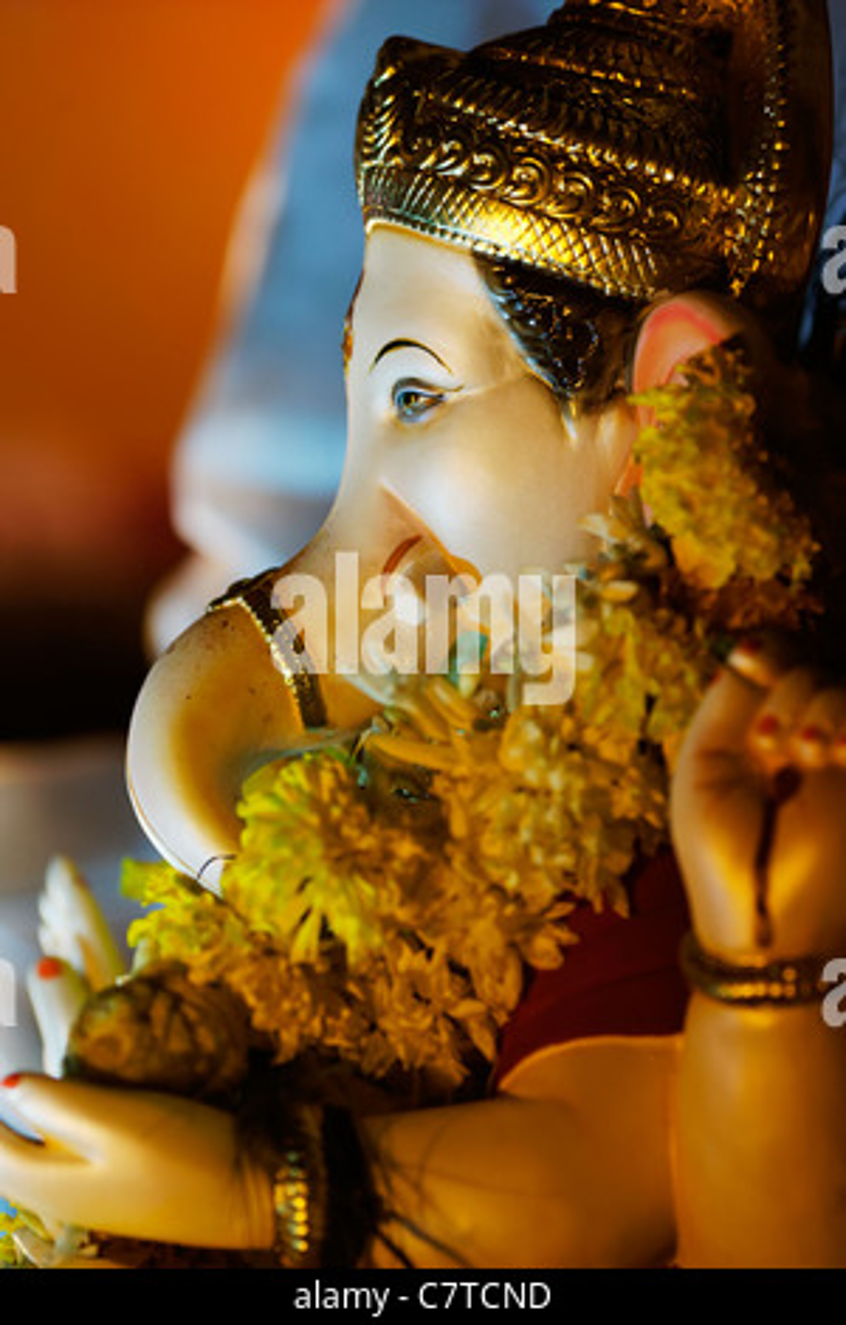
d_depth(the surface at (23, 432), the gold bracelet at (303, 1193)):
249 millimetres
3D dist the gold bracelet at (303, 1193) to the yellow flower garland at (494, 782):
99 millimetres
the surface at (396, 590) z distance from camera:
583 millimetres
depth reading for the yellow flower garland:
527 millimetres
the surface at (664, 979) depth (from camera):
511 millimetres
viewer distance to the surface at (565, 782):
513 millimetres
